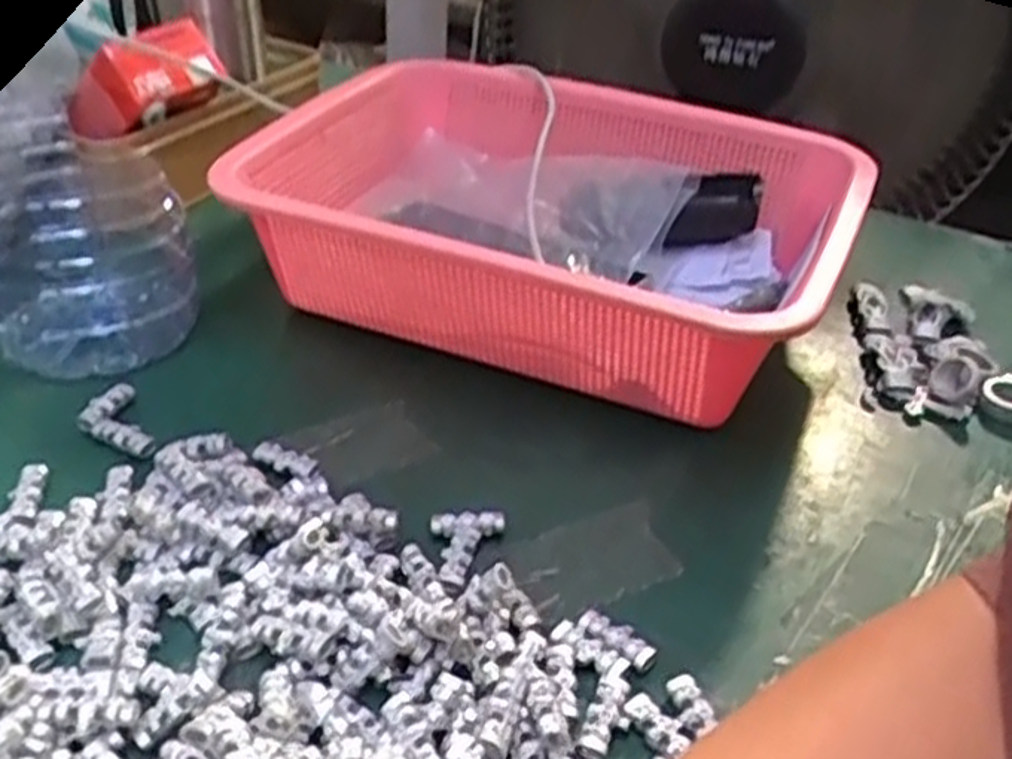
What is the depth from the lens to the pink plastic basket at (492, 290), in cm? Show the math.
Edges: (227, 152), (820, 320)
Real size across the view ≈ 32.8 cm
Apparent size = √((820 − 227)² + (320 − 152)²) = 616 px
Focal length ≈ 1040 px
Distance from the camera = focal length × real size / apparent size = 1040 × 32.8 / 616 = 55.4 cm
